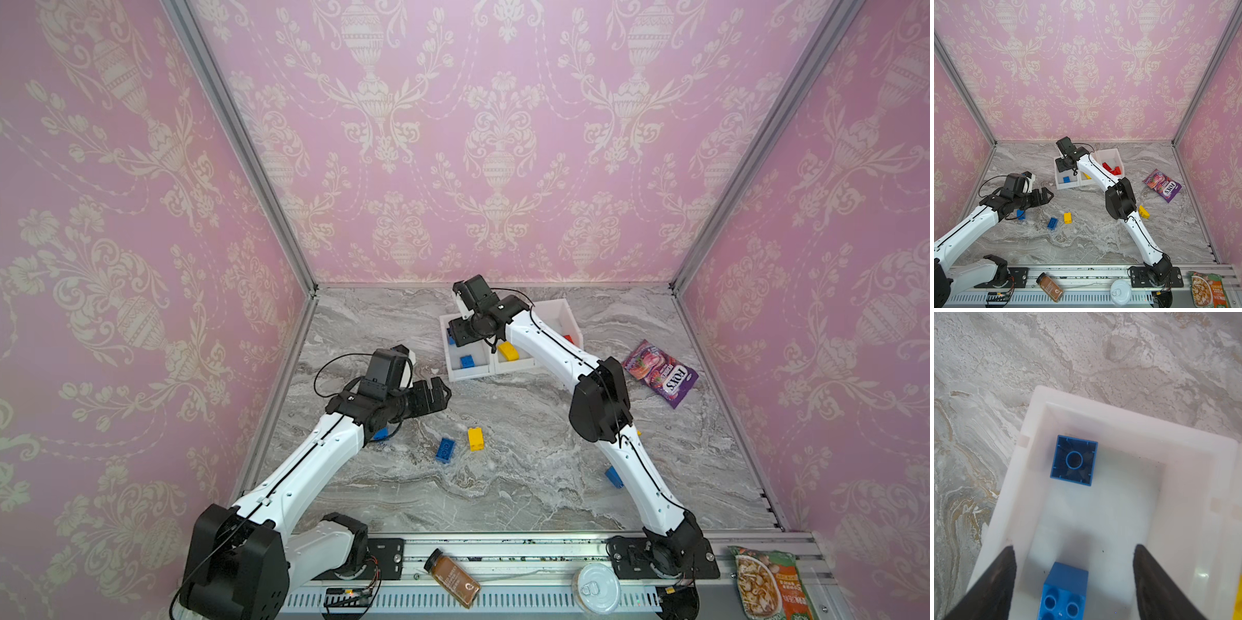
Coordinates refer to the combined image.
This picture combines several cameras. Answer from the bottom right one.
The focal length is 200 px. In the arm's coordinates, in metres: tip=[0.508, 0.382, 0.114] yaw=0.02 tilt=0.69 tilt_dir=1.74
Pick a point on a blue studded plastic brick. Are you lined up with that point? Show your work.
Blue studded plastic brick: at (1064, 592)
Spot straight below the gripper: (1082, 523)
Gap right in the image ≈ -0.012 m
Gap up in the image ≈ -0.037 m
Image right, in the arm's axes = (cos(yaw), sin(yaw)) = (cos(0.02), sin(0.02)) = (1.000, 0.020)
Image up, in the arm's axes = (-sin(yaw), cos(yaw)) = (-0.020, 1.000)
Move = gap right · image right + gap up · image up = -0.012 · (1.000, 0.020) + (-0.037) · (-0.020, 1.000) = (-0.011, -0.037) m
Target = tip + move = (0.508, 0.382) + (-0.011, -0.037) = (0.497, 0.345) m
Length of the move = √((-0.011)² + (-0.037)²) = 0.039 m
Lined up (within 0.02 m)? 0.039 ≥ 0.02, so no
